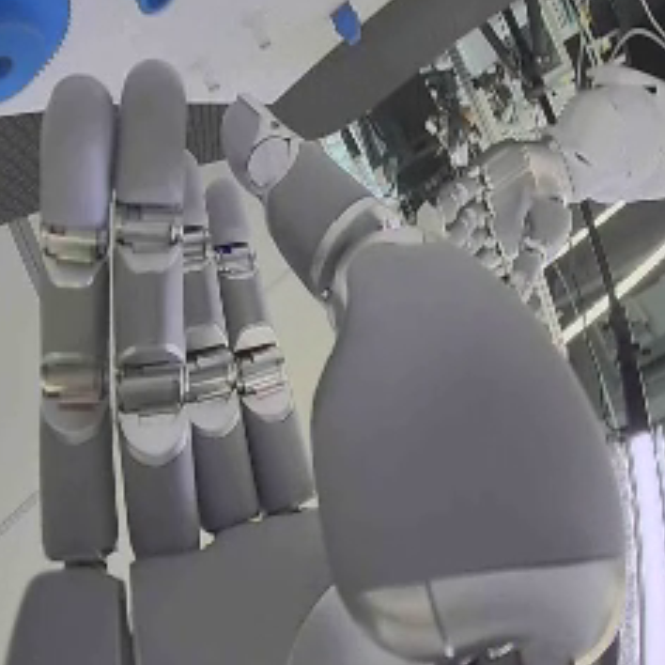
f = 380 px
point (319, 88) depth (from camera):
17.3 inches
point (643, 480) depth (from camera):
21.5 inches
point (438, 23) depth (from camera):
17.7 inches
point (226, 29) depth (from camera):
8.0 inches
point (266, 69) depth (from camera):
11.6 inches
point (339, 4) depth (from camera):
10.1 inches
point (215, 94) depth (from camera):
11.0 inches
